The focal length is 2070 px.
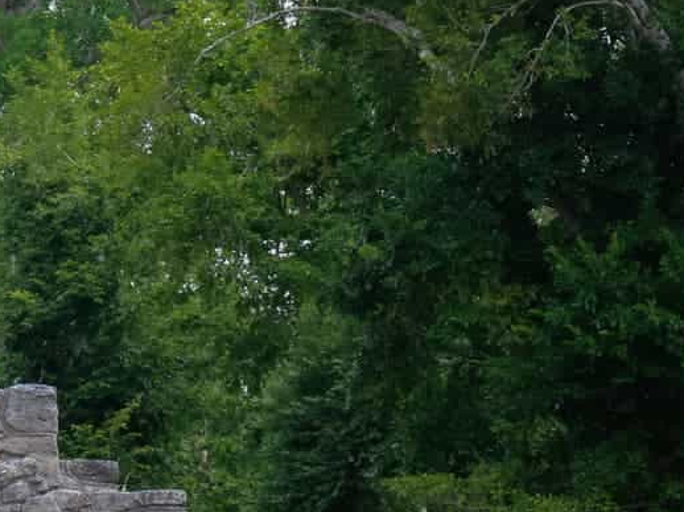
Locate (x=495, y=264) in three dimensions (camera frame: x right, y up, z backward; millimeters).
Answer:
(1337, -76, -18078)

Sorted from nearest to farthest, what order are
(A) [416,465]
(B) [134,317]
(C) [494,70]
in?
(C) [494,70] → (A) [416,465] → (B) [134,317]

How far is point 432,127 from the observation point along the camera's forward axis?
1657 centimetres

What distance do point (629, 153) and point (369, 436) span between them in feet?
20.3

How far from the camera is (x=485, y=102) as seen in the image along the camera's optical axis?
1633 cm

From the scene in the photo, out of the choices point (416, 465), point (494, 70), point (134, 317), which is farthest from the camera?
point (134, 317)

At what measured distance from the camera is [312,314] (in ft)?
77.9

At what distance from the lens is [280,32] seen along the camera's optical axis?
797 inches

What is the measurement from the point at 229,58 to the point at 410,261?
663 centimetres

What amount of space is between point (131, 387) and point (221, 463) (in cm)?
347

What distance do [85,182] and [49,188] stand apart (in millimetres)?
425

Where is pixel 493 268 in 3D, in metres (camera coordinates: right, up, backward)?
(1.32, -0.11, -18.11)

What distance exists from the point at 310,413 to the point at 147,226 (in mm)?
3274

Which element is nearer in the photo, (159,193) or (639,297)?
(639,297)

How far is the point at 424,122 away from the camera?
54.7 ft

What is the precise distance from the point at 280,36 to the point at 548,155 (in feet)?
12.7

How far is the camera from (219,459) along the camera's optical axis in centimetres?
2584

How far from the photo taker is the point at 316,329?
2338 centimetres

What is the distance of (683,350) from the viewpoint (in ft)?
53.8

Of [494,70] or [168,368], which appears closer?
[494,70]

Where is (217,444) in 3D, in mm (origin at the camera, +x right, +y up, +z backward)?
(-1525, -2298, -25226)

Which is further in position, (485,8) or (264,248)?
(264,248)

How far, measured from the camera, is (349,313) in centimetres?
1941
